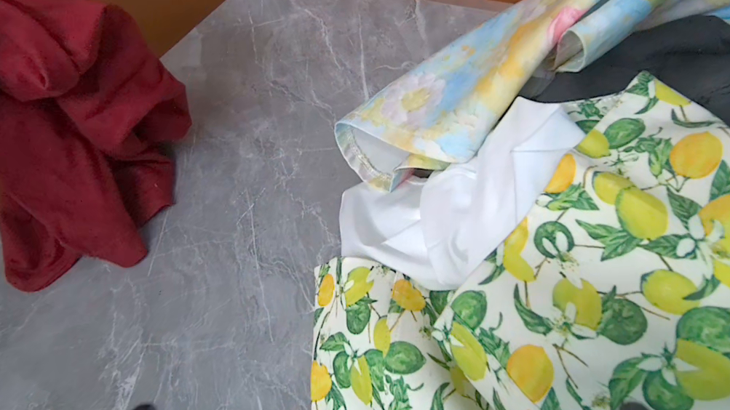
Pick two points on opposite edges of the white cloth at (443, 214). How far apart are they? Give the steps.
Physical size ≈ 15.0 cm
Opposite edges: (365, 257), (576, 144)
Apparent size = √((576 − 365)² + (257 − 144)²) = 239 px
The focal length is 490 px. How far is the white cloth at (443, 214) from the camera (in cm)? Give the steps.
Distance = focal length × physical size ÷ apparent size = 490 × 15.0 ÷ 239 = 30.8 cm
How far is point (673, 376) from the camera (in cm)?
19.7
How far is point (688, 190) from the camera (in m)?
0.222
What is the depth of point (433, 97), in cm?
36.7
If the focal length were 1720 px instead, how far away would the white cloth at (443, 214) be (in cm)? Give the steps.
Distance = focal length × physical size ÷ apparent size = 1720 × 15.0 ÷ 239 = 107.9 cm
